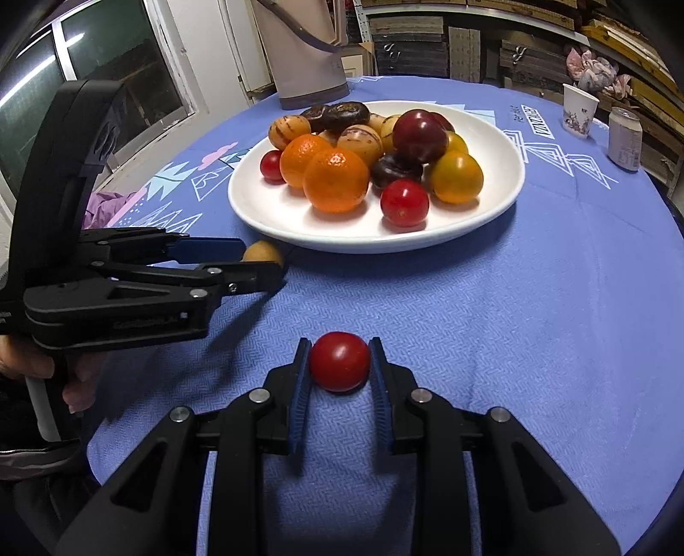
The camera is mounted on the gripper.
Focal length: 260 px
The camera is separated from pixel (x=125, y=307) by 0.069 metres.
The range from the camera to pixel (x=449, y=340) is 0.125 metres.
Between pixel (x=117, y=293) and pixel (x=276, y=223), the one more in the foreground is pixel (x=117, y=293).
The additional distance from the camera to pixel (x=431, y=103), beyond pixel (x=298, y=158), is 0.164 metres.
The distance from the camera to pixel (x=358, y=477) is 0.093 metres.
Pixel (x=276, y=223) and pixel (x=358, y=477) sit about 0.174 metres from each other.
